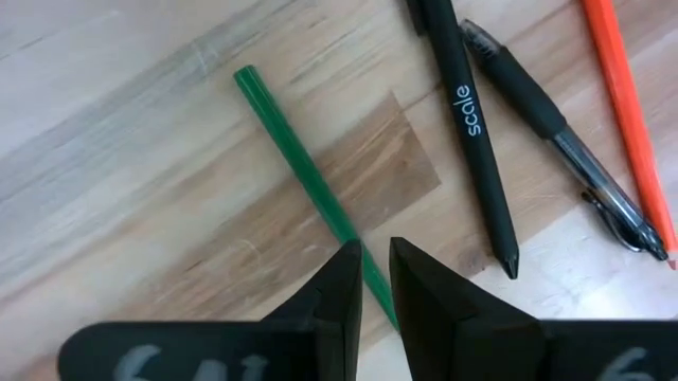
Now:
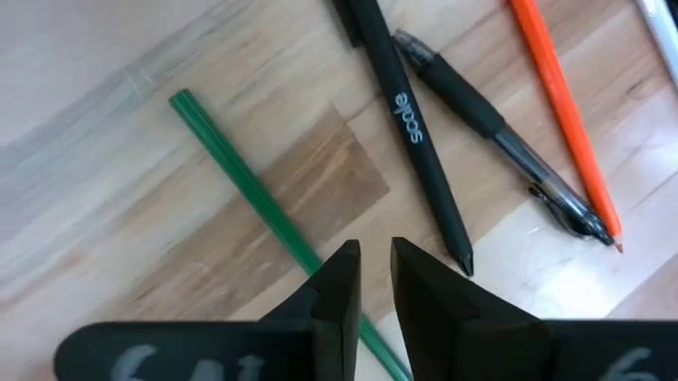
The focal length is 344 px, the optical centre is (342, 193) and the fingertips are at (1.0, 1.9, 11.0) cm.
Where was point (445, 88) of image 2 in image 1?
[507, 83]
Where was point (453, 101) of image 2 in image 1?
[514, 96]
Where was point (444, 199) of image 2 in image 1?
[495, 197]
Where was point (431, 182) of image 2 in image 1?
[484, 178]
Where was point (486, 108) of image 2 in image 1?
[548, 106]
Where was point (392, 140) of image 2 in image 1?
[447, 132]
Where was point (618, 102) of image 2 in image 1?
out of view
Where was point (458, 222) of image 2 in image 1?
[507, 222]
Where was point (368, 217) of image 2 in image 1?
[416, 208]
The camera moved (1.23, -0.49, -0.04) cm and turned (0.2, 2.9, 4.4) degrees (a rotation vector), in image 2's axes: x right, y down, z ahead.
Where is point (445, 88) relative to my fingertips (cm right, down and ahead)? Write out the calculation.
In image 1: (507, 83)
Lens distortion: small
With the camera's turn undone = (507, 83) rotated by (-0.2, -2.9, -4.4) degrees = (477, 75)
Parallax in x = 477 - 445 = 32 px
Pixels from centre = 477 - 342 = 135 px
Depth = (focal length * move right - pixels from centre * move ahead) / parallax = (344 * 1.23 - 135 * (-0.04)) / 32 = (423.12 - (-5.4)) / 32 = 428.52 / 32 = 13.4 cm
Right of the camera = (x - centre x) * depth / focal length = (445 - 342) * 13.4 / 344 = 4.0 cm
Down from the camera = (y - centre y) * depth / focal length = (88 - 193) * 13.4 / 344 = -4.1 cm
Offset = (right, down, depth) - fingertips = (4.0, -4.1, 13.4) - (1.0, 1.9, 11.0) = (3.0, -6.0, 2.4) cm
Is that point where the fingertips would close? no
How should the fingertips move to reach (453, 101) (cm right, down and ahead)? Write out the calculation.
In image 1: (514, 96)
Lens distortion: small
With the camera's turn undone = (514, 96) rotated by (-0.2, -2.9, -4.4) degrees = (485, 88)
Parallax in x = 485 - 453 = 32 px
Pixels from centre = 485 - 342 = 143 px
Depth = (focal length * move right - pixels from centre * move ahead) / parallax = (344 * 1.23 - 143 * (-0.04)) / 32 = (423.12 - (-5.72)) / 32 = 428.84 / 32 = 13.4 cm
Right of the camera = (x - centre x) * depth / focal length = (453 - 342) * 13.4 / 344 = 4.3 cm
Down from the camera = (y - centre y) * depth / focal length = (101 - 193) * 13.4 / 344 = -3.6 cm
Offset = (right, down, depth) - fingertips = (4.3, -3.6, 13.4) - (1.0, 1.9, 11.0) = (3.3, -5.5, 2.4) cm
Is that point where the fingertips would close? no
